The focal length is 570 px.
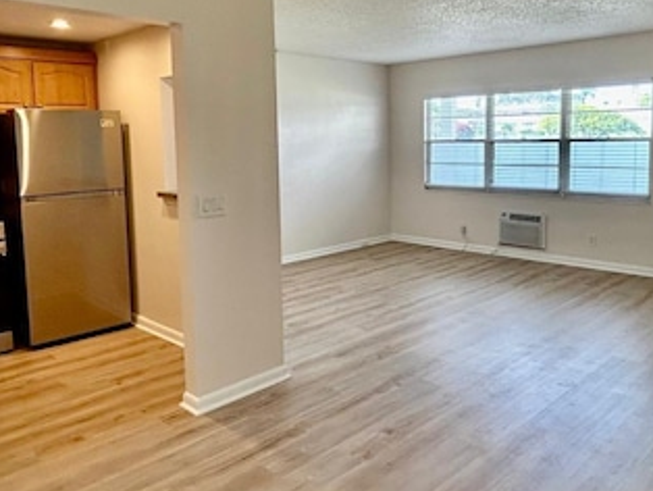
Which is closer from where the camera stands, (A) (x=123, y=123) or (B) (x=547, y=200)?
(A) (x=123, y=123)

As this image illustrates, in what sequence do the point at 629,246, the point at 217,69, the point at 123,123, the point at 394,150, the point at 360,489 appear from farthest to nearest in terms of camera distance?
1. the point at 394,150
2. the point at 629,246
3. the point at 123,123
4. the point at 217,69
5. the point at 360,489

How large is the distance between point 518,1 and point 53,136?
365cm

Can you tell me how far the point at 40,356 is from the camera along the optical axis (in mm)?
4231

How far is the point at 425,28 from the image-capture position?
535cm

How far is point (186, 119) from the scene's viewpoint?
3.07 m

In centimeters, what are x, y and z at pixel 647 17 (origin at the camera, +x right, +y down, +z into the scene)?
(293, -208, 495)

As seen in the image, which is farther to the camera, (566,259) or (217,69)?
(566,259)

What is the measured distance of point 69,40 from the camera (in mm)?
4466

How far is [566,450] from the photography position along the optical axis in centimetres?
284

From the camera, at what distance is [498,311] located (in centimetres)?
502

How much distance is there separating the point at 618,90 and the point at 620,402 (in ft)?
13.3

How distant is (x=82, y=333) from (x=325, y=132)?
402cm

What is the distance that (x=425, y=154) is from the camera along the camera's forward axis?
793cm

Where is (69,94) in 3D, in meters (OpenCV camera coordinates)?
(-2.03, -1.22, 4.54)

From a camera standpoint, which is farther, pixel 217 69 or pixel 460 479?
pixel 217 69

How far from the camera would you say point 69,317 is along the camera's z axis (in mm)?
4459

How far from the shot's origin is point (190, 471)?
2.76m

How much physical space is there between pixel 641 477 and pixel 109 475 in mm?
2385

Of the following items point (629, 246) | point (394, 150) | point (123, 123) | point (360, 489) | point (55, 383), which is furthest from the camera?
point (394, 150)

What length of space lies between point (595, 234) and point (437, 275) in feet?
6.13

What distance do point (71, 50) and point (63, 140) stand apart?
0.87 metres

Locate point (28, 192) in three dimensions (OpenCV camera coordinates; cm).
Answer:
(-210, -40, 412)
